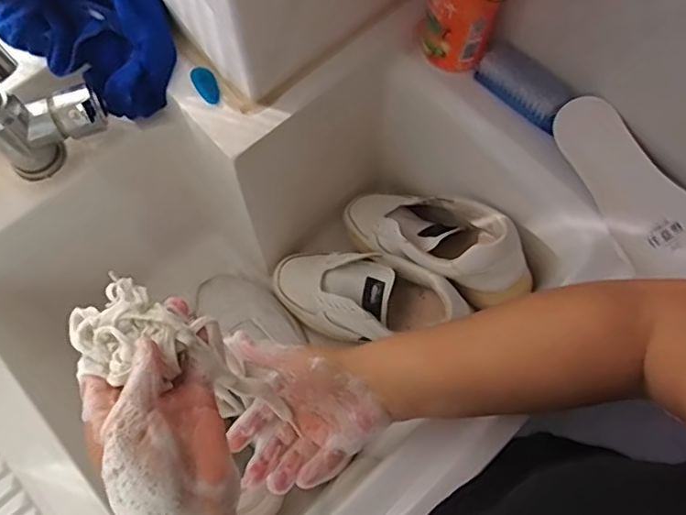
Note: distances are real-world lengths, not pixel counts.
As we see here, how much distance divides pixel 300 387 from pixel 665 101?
14.42 inches

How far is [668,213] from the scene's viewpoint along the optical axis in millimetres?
495

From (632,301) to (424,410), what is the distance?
158mm

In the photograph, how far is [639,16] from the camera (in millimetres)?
422

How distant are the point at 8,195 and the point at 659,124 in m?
0.580

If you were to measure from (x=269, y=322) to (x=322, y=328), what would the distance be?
5.8 centimetres

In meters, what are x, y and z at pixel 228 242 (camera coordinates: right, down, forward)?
(-0.136, -0.018, 0.696)

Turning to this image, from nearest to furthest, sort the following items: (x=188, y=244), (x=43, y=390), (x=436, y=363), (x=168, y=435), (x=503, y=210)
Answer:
(x=168, y=435), (x=436, y=363), (x=43, y=390), (x=503, y=210), (x=188, y=244)

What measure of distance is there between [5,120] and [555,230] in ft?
1.621

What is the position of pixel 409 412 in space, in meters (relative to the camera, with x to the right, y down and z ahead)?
(0.048, 0.112, 0.417)

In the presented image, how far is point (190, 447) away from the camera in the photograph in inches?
13.47

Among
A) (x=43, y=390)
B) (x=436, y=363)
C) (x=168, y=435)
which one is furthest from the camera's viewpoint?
(x=43, y=390)

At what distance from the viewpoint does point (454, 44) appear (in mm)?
533

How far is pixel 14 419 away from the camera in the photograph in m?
0.482

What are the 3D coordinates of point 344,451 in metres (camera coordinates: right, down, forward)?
(0.002, 0.151, 0.451)

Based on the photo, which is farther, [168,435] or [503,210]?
[503,210]

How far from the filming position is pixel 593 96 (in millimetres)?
512

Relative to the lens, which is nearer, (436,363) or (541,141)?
(436,363)

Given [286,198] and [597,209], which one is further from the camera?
[286,198]

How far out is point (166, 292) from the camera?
2.272ft

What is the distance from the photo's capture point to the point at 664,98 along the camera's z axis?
457mm

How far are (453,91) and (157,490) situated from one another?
1.421ft

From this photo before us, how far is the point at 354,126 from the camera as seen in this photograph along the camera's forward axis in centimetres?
68.0
